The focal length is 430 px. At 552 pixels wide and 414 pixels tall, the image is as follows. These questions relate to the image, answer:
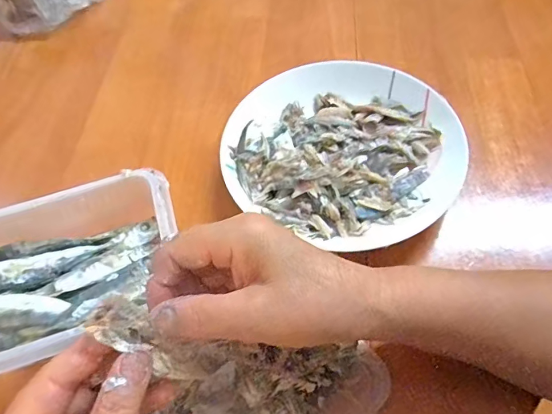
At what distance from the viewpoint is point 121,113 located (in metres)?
0.459

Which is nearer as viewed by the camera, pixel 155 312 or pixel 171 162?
pixel 155 312

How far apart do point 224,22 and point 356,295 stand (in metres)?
0.415

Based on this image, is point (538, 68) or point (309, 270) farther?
point (538, 68)

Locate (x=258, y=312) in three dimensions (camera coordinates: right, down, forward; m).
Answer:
(-0.009, 0.052, 0.210)

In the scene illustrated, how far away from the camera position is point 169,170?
16.07 inches

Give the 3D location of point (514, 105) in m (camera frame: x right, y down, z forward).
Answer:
(0.231, -0.098, 0.409)

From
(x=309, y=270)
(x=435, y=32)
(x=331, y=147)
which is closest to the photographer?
(x=309, y=270)

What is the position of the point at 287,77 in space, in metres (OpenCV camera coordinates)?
(0.012, -0.128, 0.424)

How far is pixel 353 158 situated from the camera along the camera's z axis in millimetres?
372

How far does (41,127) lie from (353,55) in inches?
13.60

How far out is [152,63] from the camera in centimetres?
49.7

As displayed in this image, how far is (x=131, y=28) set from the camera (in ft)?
1.769

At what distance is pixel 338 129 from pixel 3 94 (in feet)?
1.268

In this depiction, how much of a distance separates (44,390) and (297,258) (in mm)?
136

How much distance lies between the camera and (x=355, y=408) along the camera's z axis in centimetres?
28.1

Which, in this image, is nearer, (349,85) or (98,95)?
(349,85)

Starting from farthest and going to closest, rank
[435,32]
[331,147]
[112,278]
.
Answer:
[435,32], [331,147], [112,278]

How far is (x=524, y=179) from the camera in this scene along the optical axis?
368mm

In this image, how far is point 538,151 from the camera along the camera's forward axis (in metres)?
0.376

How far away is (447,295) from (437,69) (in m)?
0.298

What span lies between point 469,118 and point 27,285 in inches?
15.98

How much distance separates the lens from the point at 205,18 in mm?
530
